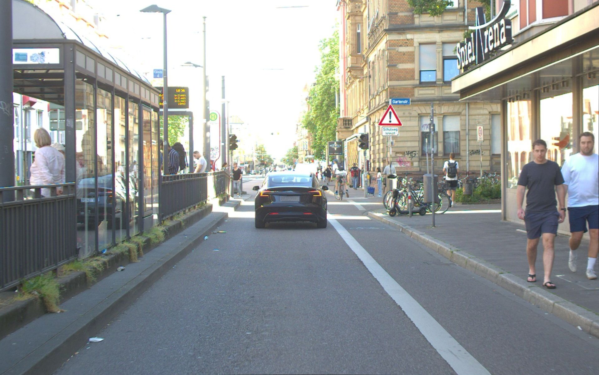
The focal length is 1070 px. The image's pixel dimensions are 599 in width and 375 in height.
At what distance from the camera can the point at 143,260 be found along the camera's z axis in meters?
15.4

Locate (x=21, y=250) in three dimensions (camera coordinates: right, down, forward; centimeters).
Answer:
(-242, 58, 938)

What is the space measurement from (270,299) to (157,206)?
18.7 ft

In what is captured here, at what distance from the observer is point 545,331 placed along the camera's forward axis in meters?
10.4

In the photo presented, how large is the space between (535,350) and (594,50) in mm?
7485

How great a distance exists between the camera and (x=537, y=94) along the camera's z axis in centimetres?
2343

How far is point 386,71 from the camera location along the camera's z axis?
2435 inches

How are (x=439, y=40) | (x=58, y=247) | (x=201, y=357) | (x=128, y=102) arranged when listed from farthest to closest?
(x=439, y=40) > (x=128, y=102) > (x=58, y=247) > (x=201, y=357)

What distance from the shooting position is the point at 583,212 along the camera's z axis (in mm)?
13458

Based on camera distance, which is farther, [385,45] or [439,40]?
[385,45]

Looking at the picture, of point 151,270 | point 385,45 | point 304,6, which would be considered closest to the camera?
point 151,270

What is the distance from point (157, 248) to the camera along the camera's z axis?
1729cm

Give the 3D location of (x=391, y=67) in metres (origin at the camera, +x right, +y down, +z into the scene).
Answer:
(5.13, -6.25, 58.20)

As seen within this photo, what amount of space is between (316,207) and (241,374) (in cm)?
1827

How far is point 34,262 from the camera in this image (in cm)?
978

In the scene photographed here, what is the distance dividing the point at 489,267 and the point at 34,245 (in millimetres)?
8041

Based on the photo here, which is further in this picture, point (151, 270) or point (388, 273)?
point (388, 273)

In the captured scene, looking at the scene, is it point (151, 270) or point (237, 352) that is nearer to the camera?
point (237, 352)

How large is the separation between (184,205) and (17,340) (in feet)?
48.6

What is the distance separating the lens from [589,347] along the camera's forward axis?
9440mm

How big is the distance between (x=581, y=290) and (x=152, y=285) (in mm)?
5195

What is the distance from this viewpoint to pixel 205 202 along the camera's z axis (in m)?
28.5

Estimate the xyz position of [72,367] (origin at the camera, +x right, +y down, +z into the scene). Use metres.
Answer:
(-1.73, 1.40, 8.21)
